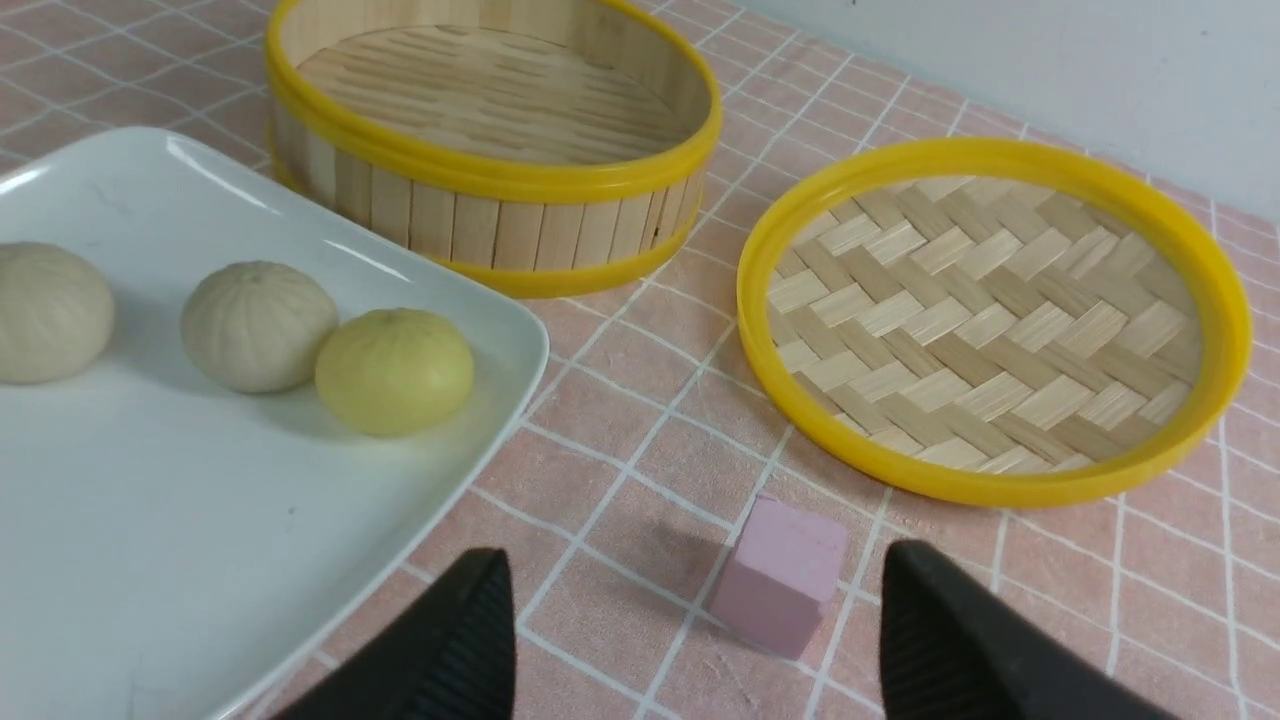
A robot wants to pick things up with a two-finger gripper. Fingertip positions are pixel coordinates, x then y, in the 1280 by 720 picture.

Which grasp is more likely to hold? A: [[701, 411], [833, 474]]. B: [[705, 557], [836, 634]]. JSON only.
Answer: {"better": "B", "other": "misses"}

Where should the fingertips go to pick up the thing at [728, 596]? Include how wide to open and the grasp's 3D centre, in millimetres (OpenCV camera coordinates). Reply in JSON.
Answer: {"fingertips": [[696, 555], [847, 620]], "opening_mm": 57, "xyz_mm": [39, 74, 319]}

